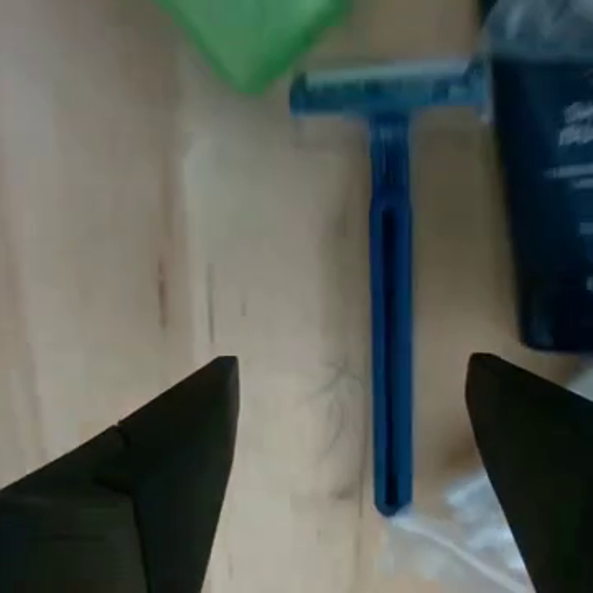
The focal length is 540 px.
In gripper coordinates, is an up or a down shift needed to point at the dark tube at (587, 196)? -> up
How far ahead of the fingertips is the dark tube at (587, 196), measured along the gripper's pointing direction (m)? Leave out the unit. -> 0.019
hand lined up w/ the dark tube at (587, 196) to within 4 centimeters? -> No.
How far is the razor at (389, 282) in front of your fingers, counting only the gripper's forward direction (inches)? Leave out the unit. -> 1.1
